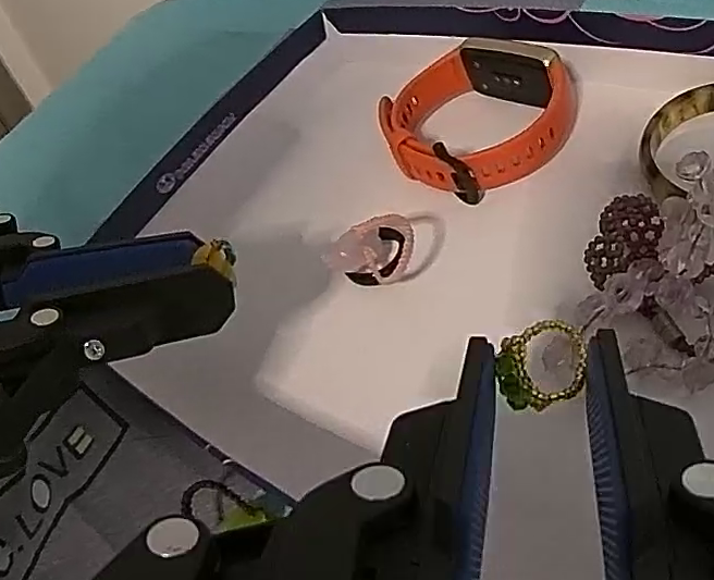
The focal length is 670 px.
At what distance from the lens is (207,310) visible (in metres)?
0.169

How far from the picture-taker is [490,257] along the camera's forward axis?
201mm

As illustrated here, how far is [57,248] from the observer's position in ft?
0.583

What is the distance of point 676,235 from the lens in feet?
0.524

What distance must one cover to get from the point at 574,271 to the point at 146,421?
15.1 cm

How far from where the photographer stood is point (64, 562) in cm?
20.1

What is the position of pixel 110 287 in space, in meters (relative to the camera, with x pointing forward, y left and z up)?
(0.156, 0.061, -0.001)

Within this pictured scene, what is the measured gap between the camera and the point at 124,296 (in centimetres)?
15.8

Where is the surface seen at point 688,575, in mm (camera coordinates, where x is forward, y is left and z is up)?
(67, -36, -35)

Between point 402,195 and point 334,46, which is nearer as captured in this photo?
point 402,195

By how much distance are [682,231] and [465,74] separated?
12.2 cm

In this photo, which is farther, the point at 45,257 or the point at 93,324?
the point at 45,257

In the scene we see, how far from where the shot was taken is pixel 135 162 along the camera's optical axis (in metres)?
0.344

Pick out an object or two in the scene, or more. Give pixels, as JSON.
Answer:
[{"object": "green beaded ring", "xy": [539, 366]}, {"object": "orange watch", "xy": [490, 126]}, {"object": "purple bead bracelet", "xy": [675, 279]}, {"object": "pink ring", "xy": [386, 251]}]

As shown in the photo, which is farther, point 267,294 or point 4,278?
point 267,294

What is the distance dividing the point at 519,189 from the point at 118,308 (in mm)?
131

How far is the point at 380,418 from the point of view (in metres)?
0.184

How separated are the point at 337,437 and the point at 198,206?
123 mm
